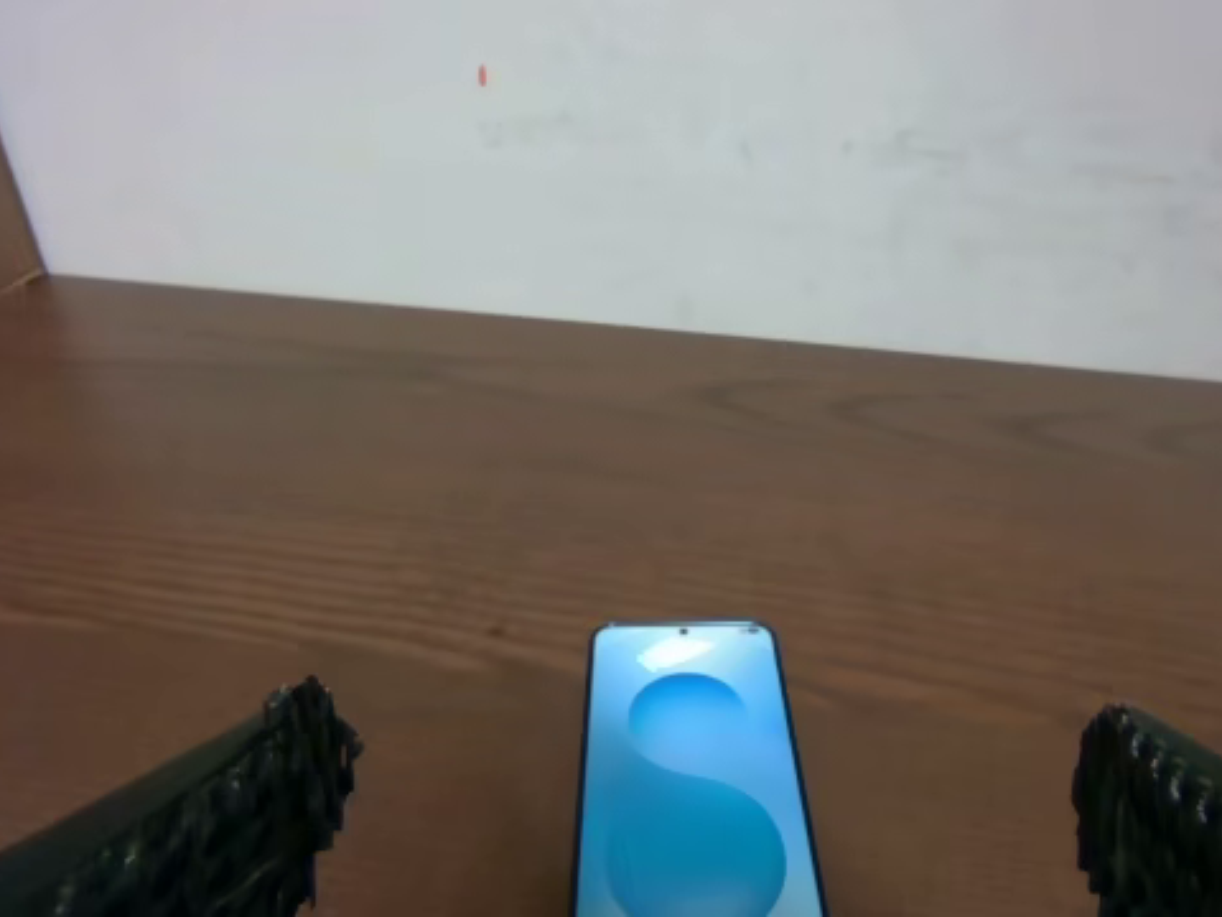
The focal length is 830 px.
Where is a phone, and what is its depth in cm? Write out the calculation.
Location: (691, 824)
Edges: (581, 769), (798, 769)
Size in pixels = 798 - 581 = 217 px
Real size: about 7.3 cm
Distance = focal length * real size / size in pixels = 830 * 7.3 / 217 = 27.9 cm
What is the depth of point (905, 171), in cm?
55.2
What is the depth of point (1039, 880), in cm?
26.3
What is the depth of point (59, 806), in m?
0.26
